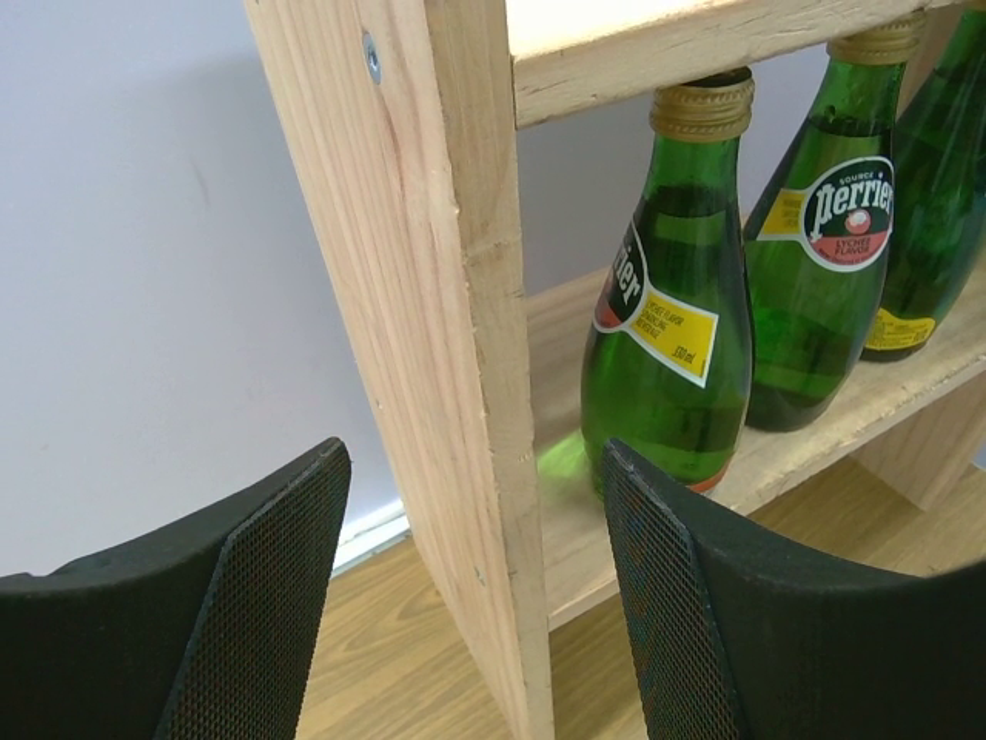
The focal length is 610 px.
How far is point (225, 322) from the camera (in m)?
0.39
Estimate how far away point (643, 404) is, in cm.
22.3
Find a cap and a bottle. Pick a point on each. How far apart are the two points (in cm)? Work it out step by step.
Cap: pixel (703, 111), depth: about 16.6 cm
Bottle: pixel (669, 366), depth: about 20.9 cm
Gap in the image plane: about 7.0 cm
Depth gap = 20.9 - 16.6 = 4.3 cm
Total distance = sqrt(gap in the image plane^2 + depth gap^2) = sqrt(7.0^2 + 4.3^2) = 8.2 cm
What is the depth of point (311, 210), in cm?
29.5
